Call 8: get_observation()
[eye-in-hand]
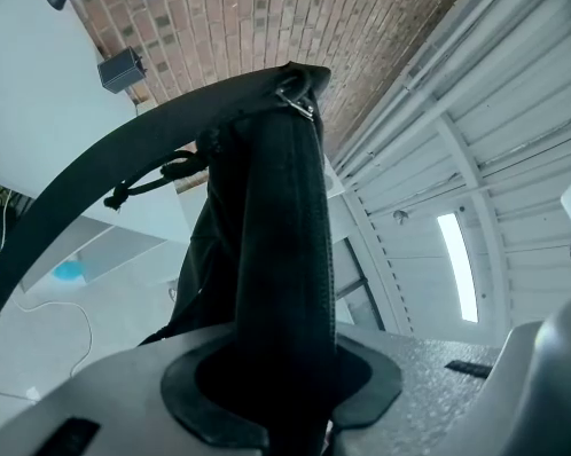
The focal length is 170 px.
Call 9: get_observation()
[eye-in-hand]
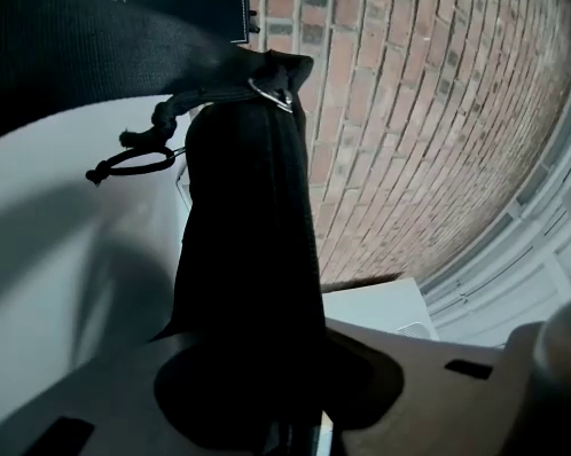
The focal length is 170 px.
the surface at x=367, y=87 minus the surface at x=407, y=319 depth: -0.60 metres
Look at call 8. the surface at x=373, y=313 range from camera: 3.03 metres
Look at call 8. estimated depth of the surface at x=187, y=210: 1.28 metres
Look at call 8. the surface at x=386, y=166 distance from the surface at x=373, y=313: 2.69 metres
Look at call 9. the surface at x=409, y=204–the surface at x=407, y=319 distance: 0.78 metres
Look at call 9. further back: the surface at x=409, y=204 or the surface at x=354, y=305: The surface at x=354, y=305
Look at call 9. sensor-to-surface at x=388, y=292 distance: 1.01 metres
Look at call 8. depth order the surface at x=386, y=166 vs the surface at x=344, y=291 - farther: The surface at x=344, y=291
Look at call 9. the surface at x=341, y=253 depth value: 0.79 metres
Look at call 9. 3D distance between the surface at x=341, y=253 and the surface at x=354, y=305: 0.41 metres
